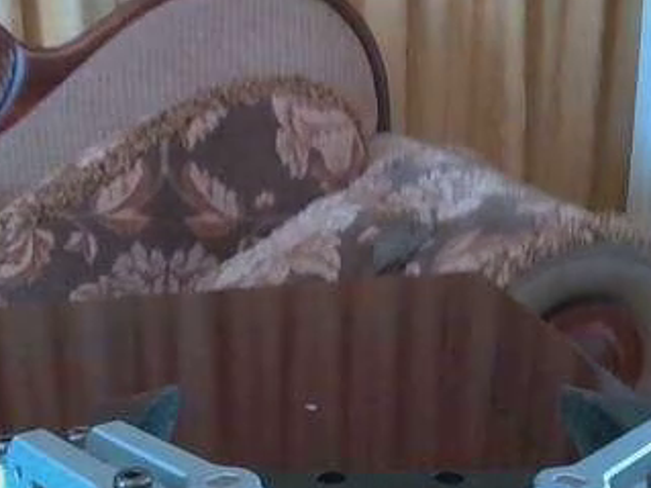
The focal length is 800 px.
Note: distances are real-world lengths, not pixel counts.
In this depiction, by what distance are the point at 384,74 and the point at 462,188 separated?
0.597m

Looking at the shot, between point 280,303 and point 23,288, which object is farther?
point 23,288

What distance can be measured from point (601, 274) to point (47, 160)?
3.536ft

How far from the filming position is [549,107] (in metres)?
2.467

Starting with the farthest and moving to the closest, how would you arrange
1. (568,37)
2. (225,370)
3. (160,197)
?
(568,37), (160,197), (225,370)

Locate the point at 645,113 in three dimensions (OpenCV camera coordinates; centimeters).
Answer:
(81.4, -33.3, 200.9)

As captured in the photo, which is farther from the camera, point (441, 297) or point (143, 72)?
point (143, 72)

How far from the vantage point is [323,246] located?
1160mm

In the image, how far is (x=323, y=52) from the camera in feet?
5.393

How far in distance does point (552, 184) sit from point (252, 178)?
1.367m

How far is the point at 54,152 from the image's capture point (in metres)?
1.561

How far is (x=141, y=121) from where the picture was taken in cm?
143.9

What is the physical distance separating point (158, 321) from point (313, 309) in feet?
0.330

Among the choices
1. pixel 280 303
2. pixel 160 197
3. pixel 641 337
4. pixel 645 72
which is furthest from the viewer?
pixel 645 72

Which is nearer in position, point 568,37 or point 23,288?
point 23,288

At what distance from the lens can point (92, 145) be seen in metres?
1.554

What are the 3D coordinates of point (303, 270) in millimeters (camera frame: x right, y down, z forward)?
(-31, 37, 1138)

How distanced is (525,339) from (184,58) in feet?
4.070

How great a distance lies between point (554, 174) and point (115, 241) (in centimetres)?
157.8

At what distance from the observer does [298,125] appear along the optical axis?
4.734 ft

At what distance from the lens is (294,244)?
1211mm

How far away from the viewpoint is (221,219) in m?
1.422

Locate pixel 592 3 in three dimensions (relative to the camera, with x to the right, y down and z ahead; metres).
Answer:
(0.809, -0.730, 2.383)
